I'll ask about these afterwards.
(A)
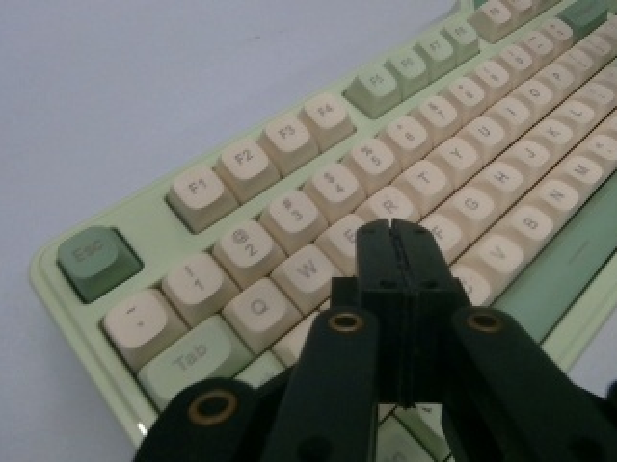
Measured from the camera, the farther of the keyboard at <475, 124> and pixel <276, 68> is pixel <276, 68>.
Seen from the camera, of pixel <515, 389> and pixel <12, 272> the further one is pixel <12, 272>.
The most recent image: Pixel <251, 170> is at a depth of 149 millimeters.
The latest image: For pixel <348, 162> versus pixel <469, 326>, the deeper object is pixel <348, 162>.
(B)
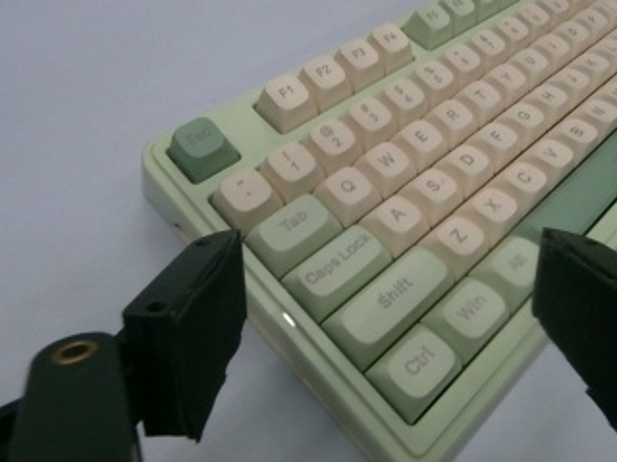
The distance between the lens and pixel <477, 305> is 120 millimeters.
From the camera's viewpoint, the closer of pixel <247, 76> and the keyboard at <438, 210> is the keyboard at <438, 210>.
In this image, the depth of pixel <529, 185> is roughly 142 millimeters.
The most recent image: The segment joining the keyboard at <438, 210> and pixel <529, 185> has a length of 36 millimeters.
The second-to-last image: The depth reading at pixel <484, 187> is 153 millimeters.
